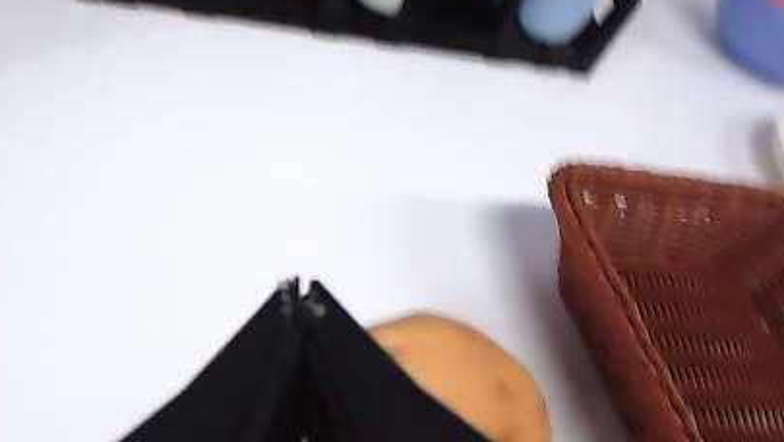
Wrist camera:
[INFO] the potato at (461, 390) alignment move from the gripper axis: 2.5 inches to the right and 5.7 inches down.
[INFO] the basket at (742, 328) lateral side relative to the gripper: Right.
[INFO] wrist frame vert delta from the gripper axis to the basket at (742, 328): 7.8 inches down.
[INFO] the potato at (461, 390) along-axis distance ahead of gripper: 6.8 inches.
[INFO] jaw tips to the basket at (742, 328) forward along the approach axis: 11.8 inches.
